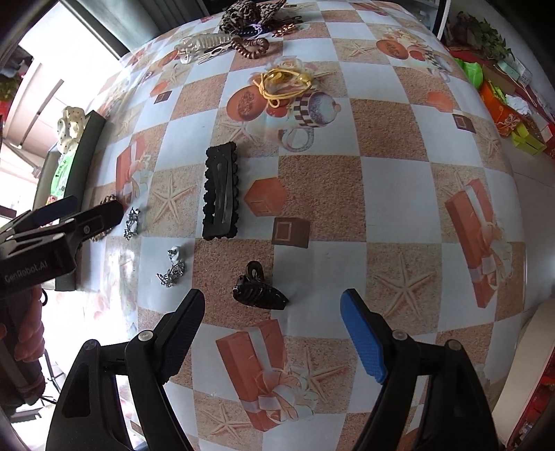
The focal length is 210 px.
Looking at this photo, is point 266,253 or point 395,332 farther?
point 266,253

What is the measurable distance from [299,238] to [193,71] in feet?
0.878

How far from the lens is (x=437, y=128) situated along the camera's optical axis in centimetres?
13.2

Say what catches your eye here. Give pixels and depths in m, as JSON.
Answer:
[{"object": "matt black fabric-edged snap clip", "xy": [221, 191], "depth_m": 0.157}]

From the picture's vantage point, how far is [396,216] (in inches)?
5.26

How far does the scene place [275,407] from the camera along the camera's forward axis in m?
0.127

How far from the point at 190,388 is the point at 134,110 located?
35.2cm

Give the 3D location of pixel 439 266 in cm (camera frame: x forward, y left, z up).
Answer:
(11.9, -12.2, -2.1)

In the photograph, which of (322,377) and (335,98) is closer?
(322,377)

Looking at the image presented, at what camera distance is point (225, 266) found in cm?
15.4

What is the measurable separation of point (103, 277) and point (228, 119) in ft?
0.711

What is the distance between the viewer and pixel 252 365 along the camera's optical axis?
137 millimetres

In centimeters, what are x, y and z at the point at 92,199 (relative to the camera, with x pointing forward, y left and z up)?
(20.9, 24.3, 5.1)

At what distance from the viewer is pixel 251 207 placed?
0.516 feet

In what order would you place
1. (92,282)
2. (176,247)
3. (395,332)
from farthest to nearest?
(92,282), (176,247), (395,332)

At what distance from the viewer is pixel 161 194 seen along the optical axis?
17.8cm

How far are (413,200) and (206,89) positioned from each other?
238 millimetres

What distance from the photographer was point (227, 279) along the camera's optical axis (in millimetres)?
152
